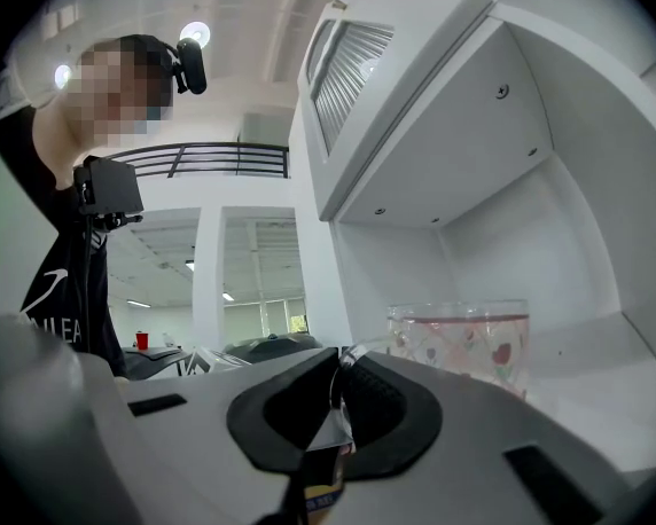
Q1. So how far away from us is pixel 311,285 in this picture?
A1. 137.2 cm

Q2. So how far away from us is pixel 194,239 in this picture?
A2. 228.8 cm

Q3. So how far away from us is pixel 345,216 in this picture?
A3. 22.6 cm

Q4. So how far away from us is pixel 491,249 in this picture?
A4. 22.4 cm

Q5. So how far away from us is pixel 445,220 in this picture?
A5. 27.5 cm

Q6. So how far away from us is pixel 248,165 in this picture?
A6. 214.2 cm

